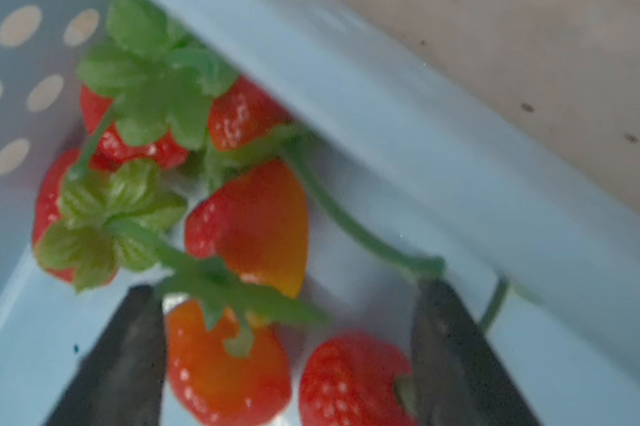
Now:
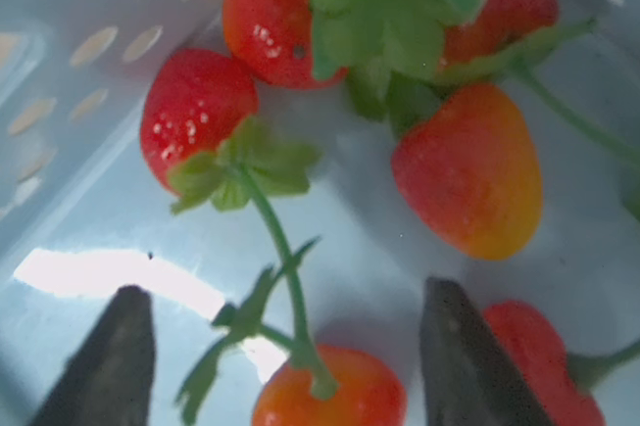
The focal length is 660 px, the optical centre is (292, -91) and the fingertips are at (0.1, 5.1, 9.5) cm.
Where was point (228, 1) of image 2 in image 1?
[83, 102]
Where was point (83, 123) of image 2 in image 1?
out of view
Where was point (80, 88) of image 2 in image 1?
out of view
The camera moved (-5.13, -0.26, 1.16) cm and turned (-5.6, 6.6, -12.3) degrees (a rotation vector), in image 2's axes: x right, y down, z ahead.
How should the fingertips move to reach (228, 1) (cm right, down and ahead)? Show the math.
In image 1: (83, 102)
Lens distortion: small
Without the rotation = (83, 102) rotated by (5.6, -6.6, 12.3) degrees = (-30, -16)
Parallax in x = -30 − 228 = -258 px
Pixels from centre = -30 − 292 = -322 px
Depth = (focal length × move right − pixels from centre × move ahead) ÷ parallax = (660 × (-5.13) − (-322) × 1.16) ÷ (-258) = (-3385.8 − (-373.52)) ÷ (-258) = -3012.28 ÷ (-258) = 11.7 cm
Right of the camera = (x − centre x) × depth ÷ focal length = (228 − 292) × 11.7 ÷ 660 = -1.1 cm
Down from the camera = (y − centre y) × depth ÷ focal length = (1 − (-91)) × 11.7 ÷ 660 = 1.6 cm
From the fingertips = (right, down, depth) − fingertips = (-1.1, 1.6, 11.7) − (0.1, 5.1, 9.5) = (-1.2, -3.5, 2.2) cm
Is that point where the fingertips would close? no
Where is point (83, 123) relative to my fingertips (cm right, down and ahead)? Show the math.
In image 1: out of view, so can't triangulate
Estimated depth ≈ 12.0 cm
Right of the camera ≈ -3.8 cm
Down from the camera ≈ 3.6 cm
From the fingertips = (right, down, depth) − fingertips = (-3.8, 3.6, 12.0) − (0.1, 5.1, 9.5) = (-3.9, -1.5, 2.5) cm
Is that point where the fingertips would close? no
